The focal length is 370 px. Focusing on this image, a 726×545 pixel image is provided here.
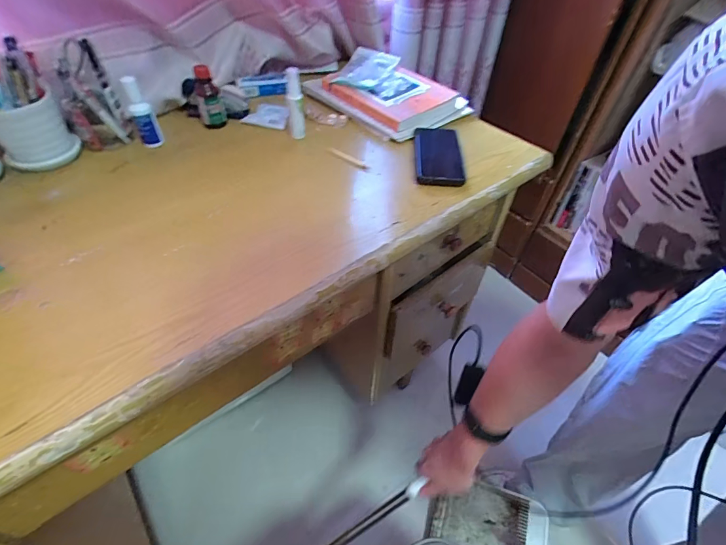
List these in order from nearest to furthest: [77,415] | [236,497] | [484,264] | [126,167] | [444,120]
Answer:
[77,415] → [126,167] → [444,120] → [484,264] → [236,497]

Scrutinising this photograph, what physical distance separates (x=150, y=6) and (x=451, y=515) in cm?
124.0

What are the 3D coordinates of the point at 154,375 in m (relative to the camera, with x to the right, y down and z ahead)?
(-0.202, 0.099, 0.355)

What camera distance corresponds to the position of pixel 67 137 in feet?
1.975

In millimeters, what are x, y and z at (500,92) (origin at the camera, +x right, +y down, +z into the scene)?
(462, -607, 1235)

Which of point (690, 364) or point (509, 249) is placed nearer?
point (690, 364)

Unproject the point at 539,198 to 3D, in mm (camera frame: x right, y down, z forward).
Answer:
(587, -246, 1225)

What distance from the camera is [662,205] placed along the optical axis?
220 millimetres

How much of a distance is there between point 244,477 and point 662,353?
963 mm

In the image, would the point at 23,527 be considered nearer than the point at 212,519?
Yes

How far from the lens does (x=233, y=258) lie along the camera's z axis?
1.476 feet

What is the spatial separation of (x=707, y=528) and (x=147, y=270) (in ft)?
3.460

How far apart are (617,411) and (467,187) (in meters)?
0.441

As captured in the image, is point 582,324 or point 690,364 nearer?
point 582,324

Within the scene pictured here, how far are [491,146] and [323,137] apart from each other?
308 mm

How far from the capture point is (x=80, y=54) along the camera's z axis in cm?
58.8

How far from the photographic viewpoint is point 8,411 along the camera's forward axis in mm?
325

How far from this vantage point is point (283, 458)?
3.376 ft

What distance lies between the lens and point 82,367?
1.165ft

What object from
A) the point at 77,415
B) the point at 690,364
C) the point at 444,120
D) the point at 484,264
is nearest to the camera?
the point at 77,415

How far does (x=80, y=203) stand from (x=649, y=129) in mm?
657

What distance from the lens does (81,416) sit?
0.324 metres

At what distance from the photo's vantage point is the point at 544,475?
830 millimetres
